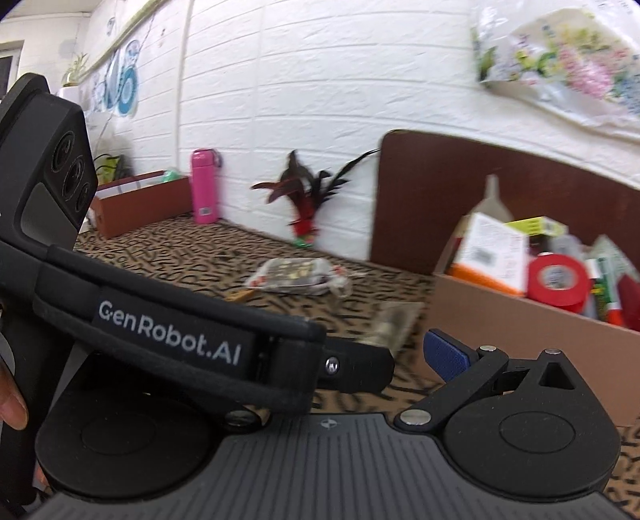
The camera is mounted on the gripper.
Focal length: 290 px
The camera is separated from point <343, 227> by 61.5 centimetres.
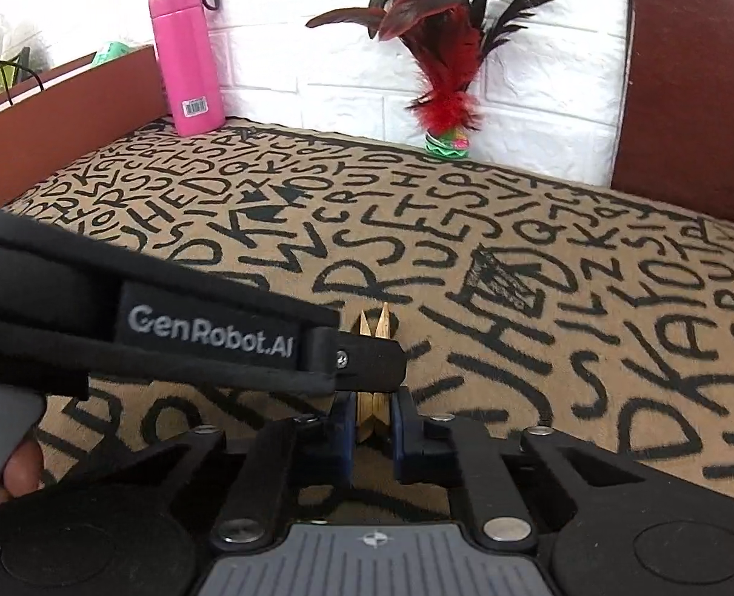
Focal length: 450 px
The camera is separated from point <499, 307> by 20.6 centimetres.
